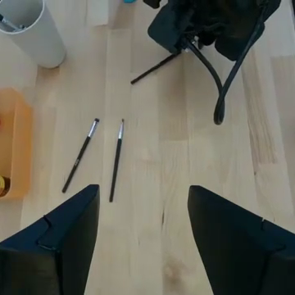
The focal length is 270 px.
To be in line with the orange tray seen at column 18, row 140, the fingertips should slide seven inches left.
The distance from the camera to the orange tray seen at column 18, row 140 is seventeen inches.
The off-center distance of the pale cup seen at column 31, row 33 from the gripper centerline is six inches left.
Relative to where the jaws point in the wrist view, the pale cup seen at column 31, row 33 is three inches up.
